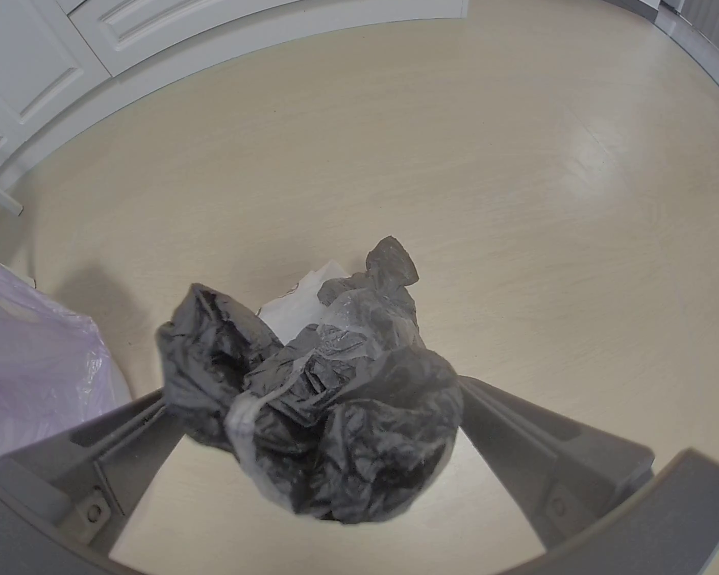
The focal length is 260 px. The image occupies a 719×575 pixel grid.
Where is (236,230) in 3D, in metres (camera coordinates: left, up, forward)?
(0.130, 0.059, 0.256)

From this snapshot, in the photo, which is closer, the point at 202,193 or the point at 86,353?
the point at 86,353

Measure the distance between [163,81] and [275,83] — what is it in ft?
1.058

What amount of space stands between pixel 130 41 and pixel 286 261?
0.579 meters

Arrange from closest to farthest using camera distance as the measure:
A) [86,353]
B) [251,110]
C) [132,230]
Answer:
[86,353]
[132,230]
[251,110]

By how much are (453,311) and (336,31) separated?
56.3cm

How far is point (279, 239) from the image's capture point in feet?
0.816

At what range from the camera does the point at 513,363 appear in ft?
0.668

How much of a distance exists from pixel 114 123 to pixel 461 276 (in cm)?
74.6

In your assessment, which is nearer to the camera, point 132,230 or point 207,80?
point 132,230

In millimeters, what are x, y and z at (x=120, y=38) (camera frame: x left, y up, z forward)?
(452, 474, 239)

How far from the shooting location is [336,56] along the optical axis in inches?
13.77

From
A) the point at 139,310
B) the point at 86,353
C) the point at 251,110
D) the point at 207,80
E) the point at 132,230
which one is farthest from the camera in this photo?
the point at 207,80

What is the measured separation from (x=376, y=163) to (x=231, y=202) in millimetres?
170

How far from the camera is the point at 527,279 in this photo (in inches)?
8.79

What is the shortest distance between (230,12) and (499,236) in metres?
0.578

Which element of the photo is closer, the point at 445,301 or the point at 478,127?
the point at 445,301

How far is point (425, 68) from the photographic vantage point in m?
0.324

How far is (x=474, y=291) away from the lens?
22.3 cm

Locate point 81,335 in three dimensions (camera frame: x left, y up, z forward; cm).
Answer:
(20.7, -4.6, 13.5)

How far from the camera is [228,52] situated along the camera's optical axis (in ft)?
1.214

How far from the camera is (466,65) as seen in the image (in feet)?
1.066

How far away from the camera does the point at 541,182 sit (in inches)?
9.94
